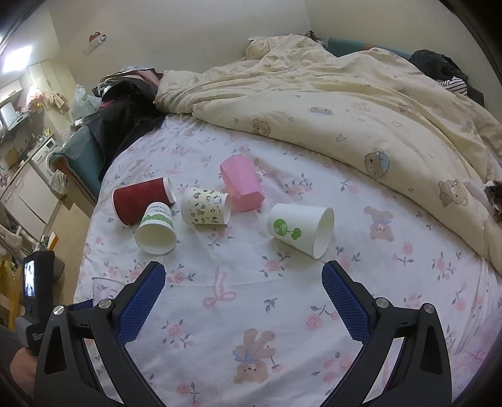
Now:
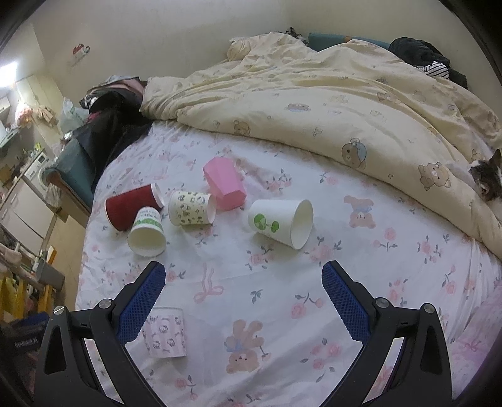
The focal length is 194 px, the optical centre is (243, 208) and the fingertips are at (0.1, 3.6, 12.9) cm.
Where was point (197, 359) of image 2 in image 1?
[202, 367]
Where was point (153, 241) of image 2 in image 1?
[162, 239]
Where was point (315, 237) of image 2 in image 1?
[335, 247]
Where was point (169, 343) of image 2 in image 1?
[173, 348]
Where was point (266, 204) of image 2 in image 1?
[288, 209]
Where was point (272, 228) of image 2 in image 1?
[293, 235]
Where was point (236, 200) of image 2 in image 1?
[254, 202]
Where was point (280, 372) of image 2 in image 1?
[291, 384]
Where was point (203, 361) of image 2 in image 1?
[209, 369]
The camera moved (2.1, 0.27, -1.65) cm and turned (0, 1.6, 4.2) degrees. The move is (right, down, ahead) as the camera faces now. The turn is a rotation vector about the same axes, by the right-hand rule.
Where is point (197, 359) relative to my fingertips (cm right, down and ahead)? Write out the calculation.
Same point in image 1: (202, 367)
Lens distortion: too large to triangulate
Estimated depth ≈ 20.0 cm
Right of the camera ≈ -6.3 cm
Down from the camera ≈ 20.9 cm
Offset = (right, down, depth) - fingertips = (-6.3, 20.9, 20.0) - (0.1, 3.6, 12.9) = (-6.4, 17.3, 7.1) cm
Between the fingers? no
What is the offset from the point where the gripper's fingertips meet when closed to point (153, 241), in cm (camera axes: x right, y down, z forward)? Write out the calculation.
Same point in image 1: (162, 239)
Lens distortion: small
Corrected for the turn = (162, 239) rotated by (0, -1.6, -4.2) degrees = (158, 245)
Disparity in x = 158 - 153 = 5 px, too small to triangulate
Estimated depth ≈ 31.8 cm
Right of the camera ≈ -16.1 cm
Down from the camera ≈ 6.0 cm
Offset = (right, down, depth) - fingertips = (-16.1, 6.0, 31.8) - (0.1, 3.6, 12.9) = (-16.2, 2.4, 18.9) cm
Between the fingers? no
